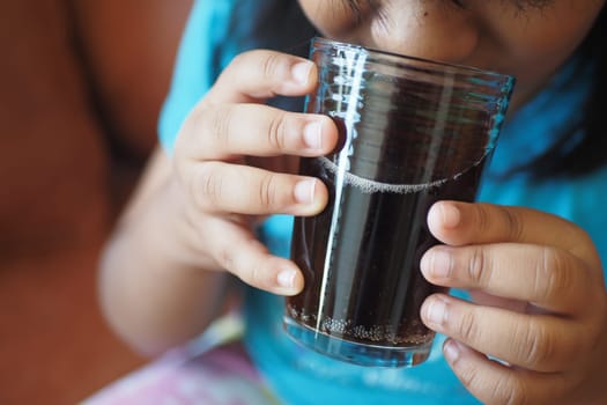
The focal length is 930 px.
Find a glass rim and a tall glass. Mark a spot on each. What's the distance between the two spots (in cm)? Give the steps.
Glass rim: at (413, 59), depth ~ 32.5 cm
Tall glass: at (386, 196), depth ~ 34.0 cm
Offset in the image plane ~ 4.8 cm
Depth offset = 34.0 - 32.5 = 1.5 cm
Distance = sqrt(offset in the image plane**2 + depth offset**2) = sqrt(4.8**2 + 1.5**2) = 5.0 cm
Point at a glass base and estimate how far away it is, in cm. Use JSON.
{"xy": [356, 348], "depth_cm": 36.2}
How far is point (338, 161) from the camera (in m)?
0.344
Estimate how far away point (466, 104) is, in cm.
33.6
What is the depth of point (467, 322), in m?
0.356
